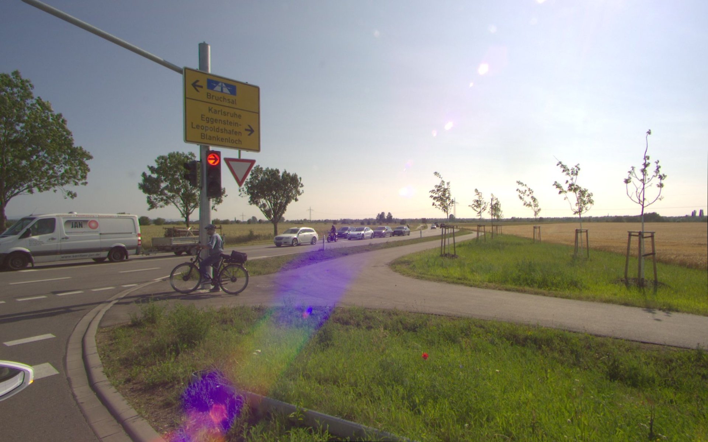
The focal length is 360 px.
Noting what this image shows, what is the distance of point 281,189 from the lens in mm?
47380

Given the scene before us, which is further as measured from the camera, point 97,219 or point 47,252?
point 97,219

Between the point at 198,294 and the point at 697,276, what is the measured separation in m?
18.3

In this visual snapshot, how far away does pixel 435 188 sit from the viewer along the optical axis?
70.9 feet

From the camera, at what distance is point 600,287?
36.6ft

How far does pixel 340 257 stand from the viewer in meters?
20.4

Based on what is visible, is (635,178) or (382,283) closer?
(382,283)

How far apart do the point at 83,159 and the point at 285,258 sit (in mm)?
23289

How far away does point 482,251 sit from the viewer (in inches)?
1005

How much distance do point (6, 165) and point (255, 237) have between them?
2609cm

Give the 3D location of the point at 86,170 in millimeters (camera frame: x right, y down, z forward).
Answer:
(-20945, -4302, 28311)

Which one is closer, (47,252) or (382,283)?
(382,283)

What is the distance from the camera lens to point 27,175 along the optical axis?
28.1 metres

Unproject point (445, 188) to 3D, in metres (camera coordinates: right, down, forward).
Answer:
(5.39, -2.27, 21.52)

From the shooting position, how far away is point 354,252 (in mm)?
23705

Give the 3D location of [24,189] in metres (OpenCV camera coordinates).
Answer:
(-24.52, -2.77, 26.88)

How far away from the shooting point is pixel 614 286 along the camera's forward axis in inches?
466

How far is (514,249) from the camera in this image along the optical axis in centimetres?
2702

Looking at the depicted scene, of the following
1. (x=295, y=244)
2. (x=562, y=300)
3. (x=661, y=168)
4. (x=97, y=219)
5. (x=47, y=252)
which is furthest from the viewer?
(x=295, y=244)

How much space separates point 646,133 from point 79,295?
17622mm

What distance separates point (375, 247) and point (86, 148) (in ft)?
80.4

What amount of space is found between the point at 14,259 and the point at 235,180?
37.7 feet

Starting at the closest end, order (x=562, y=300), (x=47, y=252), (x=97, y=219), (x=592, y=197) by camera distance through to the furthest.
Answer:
(x=562, y=300) → (x=47, y=252) → (x=97, y=219) → (x=592, y=197)
